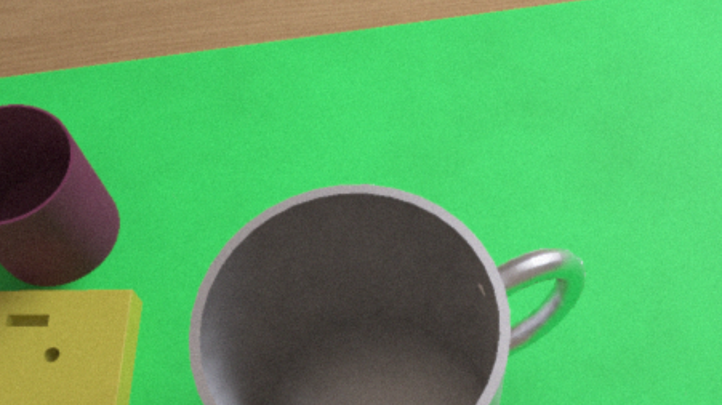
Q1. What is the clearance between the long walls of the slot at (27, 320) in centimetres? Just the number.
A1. 0.5

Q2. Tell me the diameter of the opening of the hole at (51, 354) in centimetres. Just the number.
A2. 0.6

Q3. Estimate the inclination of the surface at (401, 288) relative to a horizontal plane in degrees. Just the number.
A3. 90

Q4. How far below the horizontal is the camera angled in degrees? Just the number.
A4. 61

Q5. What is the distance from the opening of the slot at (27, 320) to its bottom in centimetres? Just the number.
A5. 0.5

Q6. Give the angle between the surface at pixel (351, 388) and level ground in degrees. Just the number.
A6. 0

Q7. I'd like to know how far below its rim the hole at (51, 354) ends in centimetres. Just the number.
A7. 0.8

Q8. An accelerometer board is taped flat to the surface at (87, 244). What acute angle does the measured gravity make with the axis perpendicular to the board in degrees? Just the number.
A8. 90

